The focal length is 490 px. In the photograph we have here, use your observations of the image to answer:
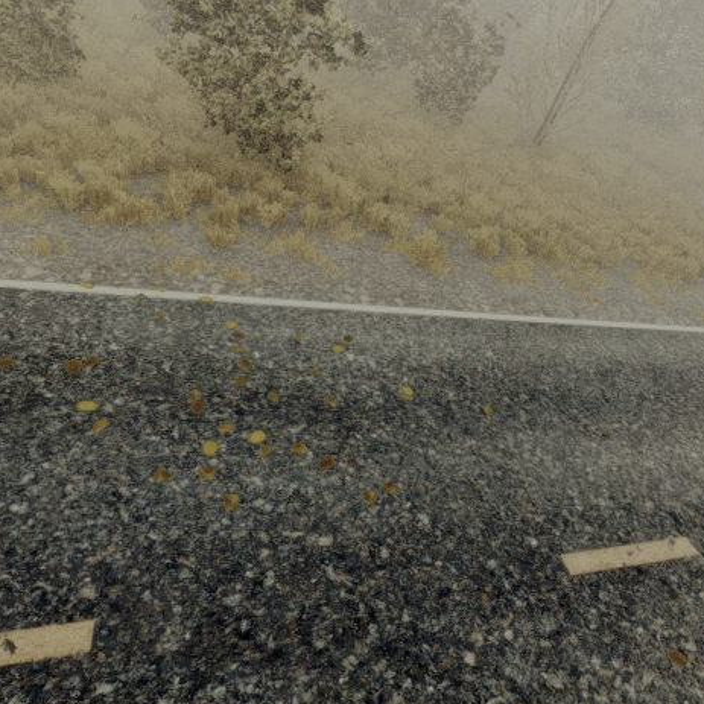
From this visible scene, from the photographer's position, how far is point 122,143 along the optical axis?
8.54 meters

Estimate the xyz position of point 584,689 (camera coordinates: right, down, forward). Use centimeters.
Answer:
(160, 232, 331)

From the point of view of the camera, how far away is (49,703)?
261 centimetres

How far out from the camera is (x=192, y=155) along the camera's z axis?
951 centimetres

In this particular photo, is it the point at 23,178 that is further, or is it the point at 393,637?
the point at 23,178

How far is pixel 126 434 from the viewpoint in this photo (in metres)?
3.98

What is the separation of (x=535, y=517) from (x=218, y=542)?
273 centimetres

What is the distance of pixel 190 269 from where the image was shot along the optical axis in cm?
629

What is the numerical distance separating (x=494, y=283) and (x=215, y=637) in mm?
6816

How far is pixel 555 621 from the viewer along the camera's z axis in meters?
3.63

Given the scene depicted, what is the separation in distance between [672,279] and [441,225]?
5.47 metres

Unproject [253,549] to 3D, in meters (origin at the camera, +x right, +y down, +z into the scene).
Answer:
(-0.70, 1.41, 3.49)

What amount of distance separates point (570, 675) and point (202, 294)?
503cm

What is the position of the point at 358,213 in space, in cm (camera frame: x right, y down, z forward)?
(12, -253, 886)

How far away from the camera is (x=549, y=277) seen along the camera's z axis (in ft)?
29.4

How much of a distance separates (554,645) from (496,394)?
2.65 meters

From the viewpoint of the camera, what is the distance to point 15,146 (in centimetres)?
778

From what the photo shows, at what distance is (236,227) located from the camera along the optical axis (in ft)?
23.7

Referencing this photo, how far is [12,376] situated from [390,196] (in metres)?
7.81

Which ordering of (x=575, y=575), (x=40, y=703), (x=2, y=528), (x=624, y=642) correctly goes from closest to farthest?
1. (x=40, y=703)
2. (x=2, y=528)
3. (x=624, y=642)
4. (x=575, y=575)

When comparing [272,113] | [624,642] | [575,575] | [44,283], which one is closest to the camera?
[624,642]

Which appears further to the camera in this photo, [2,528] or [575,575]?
[575,575]

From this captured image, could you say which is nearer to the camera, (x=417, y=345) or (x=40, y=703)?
(x=40, y=703)
